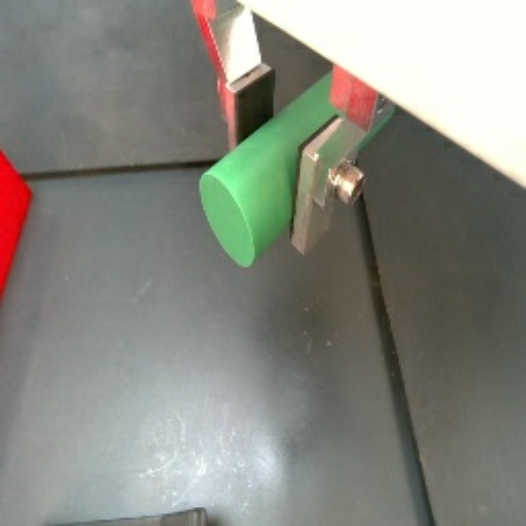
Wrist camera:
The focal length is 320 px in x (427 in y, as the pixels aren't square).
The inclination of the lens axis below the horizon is 58°.
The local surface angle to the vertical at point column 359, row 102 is 5°.
